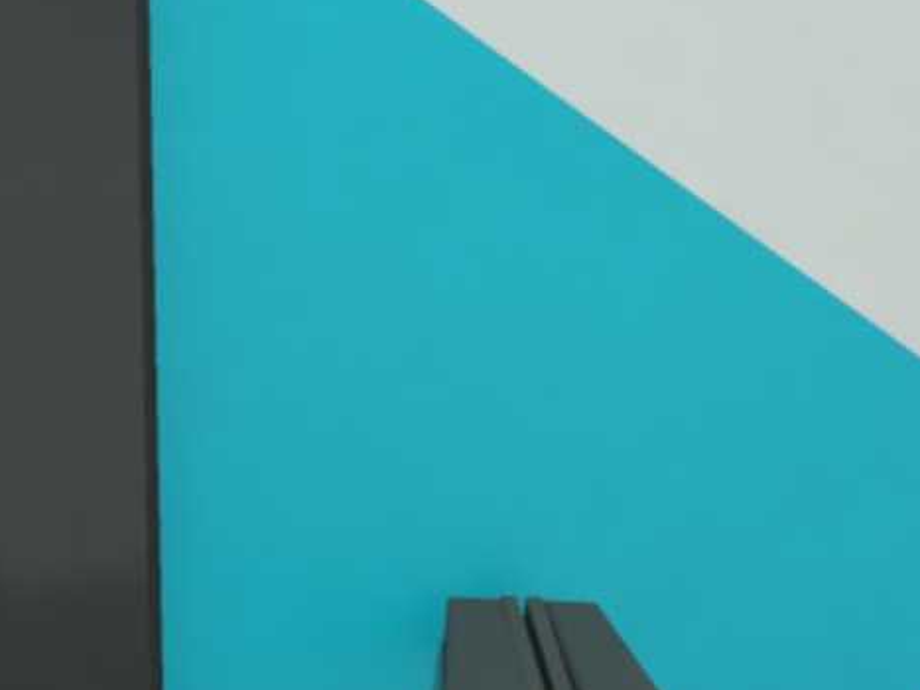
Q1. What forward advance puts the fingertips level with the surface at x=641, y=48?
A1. 0.032 m

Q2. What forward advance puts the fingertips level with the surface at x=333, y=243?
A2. 0.007 m

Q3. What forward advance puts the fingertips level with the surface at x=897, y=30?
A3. 0.052 m

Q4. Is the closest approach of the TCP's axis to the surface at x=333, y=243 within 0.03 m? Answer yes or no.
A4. no

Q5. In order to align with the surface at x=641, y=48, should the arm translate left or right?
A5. right

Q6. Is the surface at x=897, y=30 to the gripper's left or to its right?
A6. right

